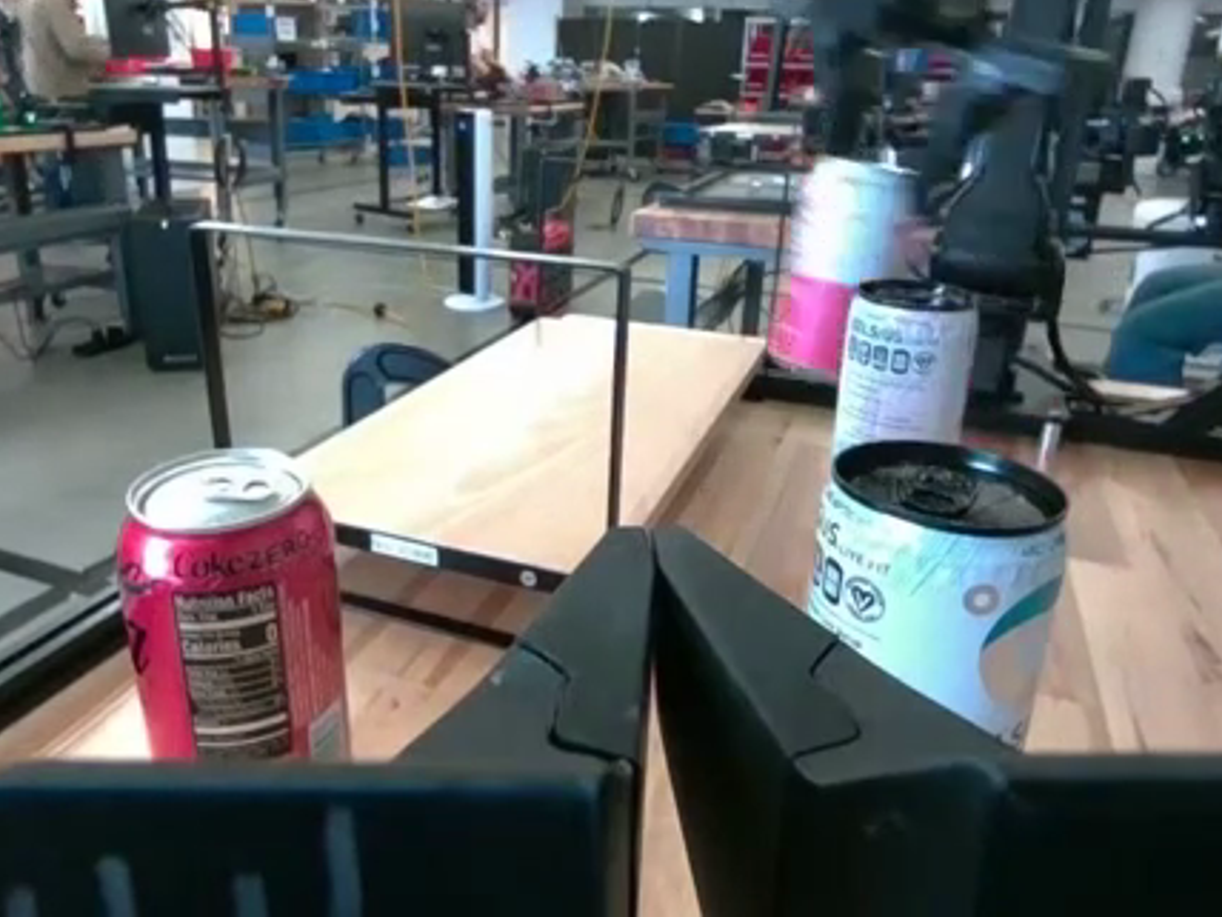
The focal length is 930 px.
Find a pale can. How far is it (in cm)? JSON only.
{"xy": [940, 527], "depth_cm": 20.6}
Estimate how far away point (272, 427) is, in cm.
278.3
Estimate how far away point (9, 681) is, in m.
0.368
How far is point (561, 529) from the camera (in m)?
0.438
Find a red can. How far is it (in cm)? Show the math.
Location: (229, 589)
Edges: (124, 615), (338, 600)
Apparent size = sqrt((338 - 124)^2 + (615 - 600)^2) = 215 px
True size: about 6.2 cm
Distance from the camera = focal length * true size / apparent size = 930 * 6.2 / 215 = 26.8 cm
